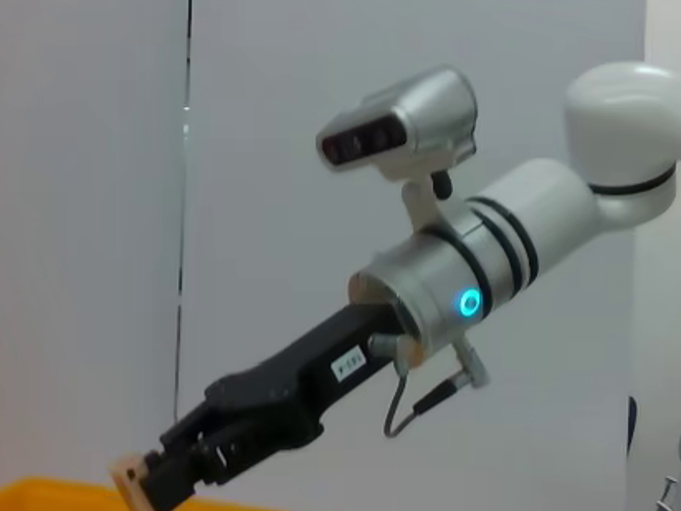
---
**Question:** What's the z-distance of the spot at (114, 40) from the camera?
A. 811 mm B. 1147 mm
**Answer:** A

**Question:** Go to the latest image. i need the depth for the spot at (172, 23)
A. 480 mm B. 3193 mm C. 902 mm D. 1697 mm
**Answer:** C

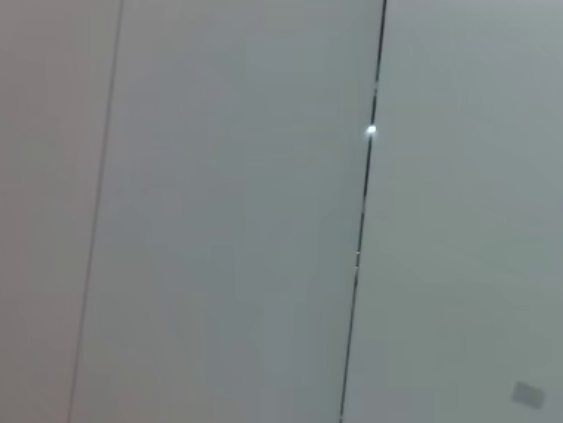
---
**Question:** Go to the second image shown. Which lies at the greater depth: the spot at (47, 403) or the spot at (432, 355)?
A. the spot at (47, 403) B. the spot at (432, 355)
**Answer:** B

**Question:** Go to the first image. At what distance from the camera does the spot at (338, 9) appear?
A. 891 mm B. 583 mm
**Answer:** A

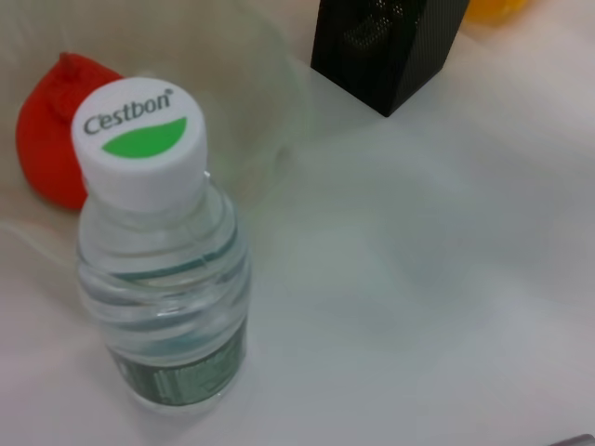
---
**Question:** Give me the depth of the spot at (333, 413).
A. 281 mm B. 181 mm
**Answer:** A

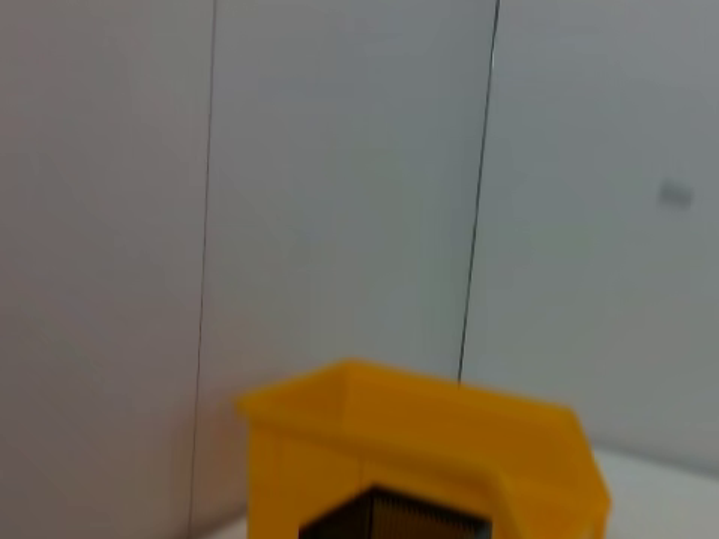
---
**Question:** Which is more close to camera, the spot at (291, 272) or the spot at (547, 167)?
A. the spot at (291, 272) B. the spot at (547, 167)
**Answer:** A

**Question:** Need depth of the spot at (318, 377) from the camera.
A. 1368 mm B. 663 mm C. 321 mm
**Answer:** B

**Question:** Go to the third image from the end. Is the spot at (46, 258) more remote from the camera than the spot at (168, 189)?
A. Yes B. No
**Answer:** B

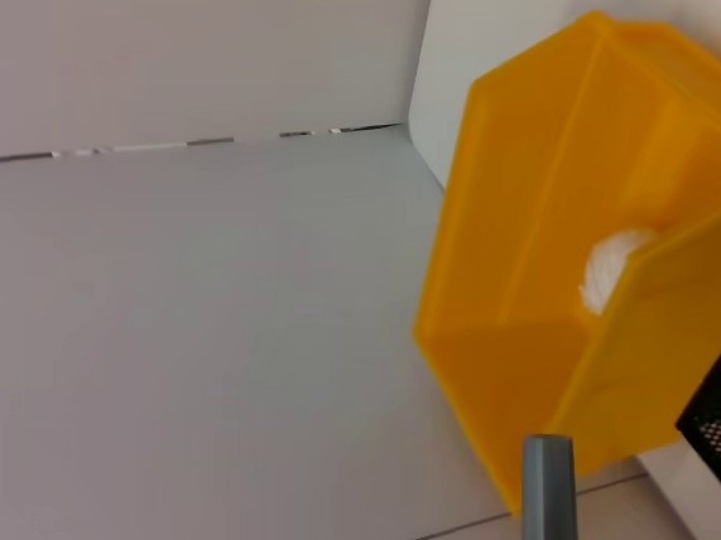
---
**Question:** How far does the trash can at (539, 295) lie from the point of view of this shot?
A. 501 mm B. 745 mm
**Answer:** A

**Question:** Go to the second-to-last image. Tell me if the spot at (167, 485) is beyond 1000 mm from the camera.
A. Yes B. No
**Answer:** B

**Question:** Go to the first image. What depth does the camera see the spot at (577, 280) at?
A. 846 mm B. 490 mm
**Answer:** A

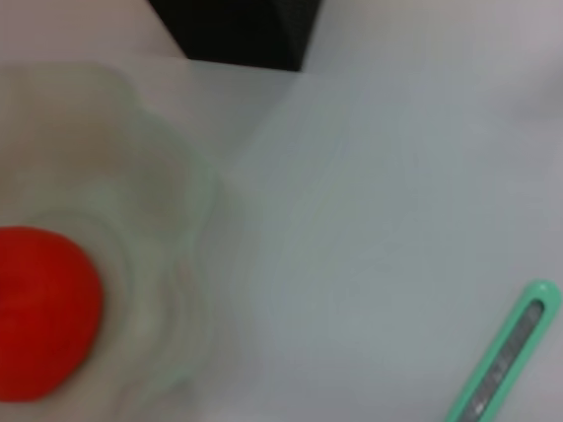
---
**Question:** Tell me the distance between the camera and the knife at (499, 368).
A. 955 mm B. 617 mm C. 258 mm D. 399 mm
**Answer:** C

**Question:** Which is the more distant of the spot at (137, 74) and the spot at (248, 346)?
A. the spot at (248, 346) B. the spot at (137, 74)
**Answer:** B

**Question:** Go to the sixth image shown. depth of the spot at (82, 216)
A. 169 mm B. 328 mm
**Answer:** B

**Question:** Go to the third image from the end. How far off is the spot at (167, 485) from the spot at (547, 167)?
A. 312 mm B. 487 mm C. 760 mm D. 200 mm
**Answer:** B

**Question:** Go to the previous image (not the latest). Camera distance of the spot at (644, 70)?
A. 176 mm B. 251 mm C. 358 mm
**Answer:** C

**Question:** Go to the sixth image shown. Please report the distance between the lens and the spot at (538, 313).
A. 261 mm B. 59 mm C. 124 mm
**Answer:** A

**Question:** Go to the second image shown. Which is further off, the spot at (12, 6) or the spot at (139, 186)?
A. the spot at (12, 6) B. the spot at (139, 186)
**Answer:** B

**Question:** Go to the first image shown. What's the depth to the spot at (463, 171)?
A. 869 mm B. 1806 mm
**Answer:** A

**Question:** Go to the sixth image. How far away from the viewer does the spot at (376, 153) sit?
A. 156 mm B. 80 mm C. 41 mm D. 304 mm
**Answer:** D

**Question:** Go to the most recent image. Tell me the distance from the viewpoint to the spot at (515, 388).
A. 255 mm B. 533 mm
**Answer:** A

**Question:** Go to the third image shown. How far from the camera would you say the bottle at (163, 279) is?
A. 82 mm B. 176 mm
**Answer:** B

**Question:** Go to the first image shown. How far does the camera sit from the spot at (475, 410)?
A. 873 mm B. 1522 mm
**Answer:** A

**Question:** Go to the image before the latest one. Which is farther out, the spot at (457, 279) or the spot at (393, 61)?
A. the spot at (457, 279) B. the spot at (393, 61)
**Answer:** B

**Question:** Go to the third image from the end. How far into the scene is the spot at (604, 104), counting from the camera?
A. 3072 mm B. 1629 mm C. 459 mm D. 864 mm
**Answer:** D

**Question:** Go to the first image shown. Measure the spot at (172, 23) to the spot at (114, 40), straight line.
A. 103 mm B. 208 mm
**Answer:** A

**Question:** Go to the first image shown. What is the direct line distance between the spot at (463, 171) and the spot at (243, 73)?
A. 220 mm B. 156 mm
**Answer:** A

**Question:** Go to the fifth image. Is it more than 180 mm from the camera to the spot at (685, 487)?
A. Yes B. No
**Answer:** A

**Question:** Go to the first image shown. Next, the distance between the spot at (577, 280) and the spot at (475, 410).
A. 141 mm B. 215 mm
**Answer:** A

